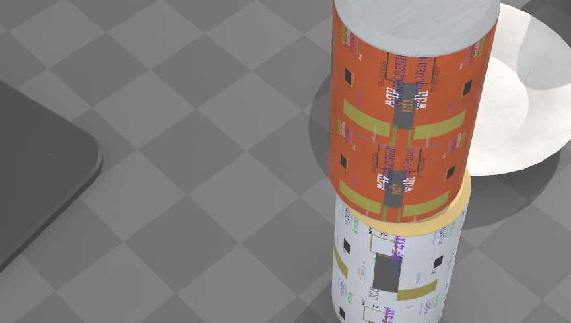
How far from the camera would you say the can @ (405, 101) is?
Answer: approx. 39.6 cm
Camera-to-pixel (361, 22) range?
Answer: approx. 38.1 cm
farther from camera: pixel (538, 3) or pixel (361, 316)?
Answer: pixel (538, 3)
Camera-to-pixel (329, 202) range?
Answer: approx. 62.7 cm
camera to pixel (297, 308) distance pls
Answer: approx. 58.1 cm
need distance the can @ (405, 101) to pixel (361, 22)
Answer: approx. 3.8 cm
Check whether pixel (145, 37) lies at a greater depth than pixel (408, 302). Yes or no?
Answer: yes
